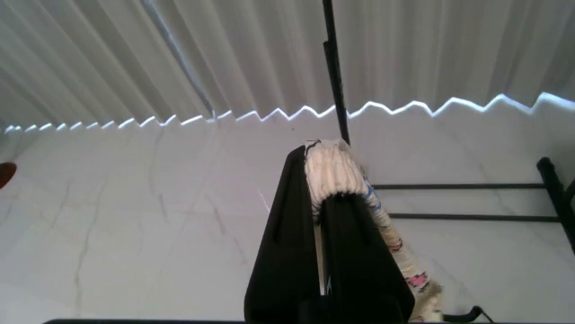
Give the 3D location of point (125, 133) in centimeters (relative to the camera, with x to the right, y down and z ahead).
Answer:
(-113.4, -21.9, 203.8)

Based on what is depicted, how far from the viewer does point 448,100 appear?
1454mm

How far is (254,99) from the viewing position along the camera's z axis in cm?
167.3

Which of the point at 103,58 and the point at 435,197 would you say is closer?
the point at 435,197

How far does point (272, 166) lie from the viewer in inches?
60.06

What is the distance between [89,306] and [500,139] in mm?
1980

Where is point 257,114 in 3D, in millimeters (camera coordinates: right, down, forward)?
(-172, -306, 1786)

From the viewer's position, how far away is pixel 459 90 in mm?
1415

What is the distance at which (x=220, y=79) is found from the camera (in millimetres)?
1626

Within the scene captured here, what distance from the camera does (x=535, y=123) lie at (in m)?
1.282

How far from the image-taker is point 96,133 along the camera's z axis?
2123 mm

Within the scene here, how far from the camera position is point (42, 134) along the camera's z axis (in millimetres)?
2301

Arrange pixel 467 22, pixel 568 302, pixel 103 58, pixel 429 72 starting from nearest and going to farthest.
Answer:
pixel 568 302 < pixel 467 22 < pixel 429 72 < pixel 103 58

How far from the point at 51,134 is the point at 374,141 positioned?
2.441m

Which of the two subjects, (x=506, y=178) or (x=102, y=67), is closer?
(x=506, y=178)

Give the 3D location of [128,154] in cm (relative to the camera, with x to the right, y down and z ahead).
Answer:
(-102.9, -6.6, 188.3)

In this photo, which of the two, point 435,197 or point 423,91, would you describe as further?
point 423,91

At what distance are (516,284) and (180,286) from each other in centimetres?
123.9

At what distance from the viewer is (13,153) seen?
2255 millimetres

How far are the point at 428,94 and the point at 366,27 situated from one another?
46.5 centimetres

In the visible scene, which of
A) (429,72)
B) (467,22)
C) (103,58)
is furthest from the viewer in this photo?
(103,58)

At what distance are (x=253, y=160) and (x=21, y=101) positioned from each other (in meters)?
1.940

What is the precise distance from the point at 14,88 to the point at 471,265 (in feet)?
9.581
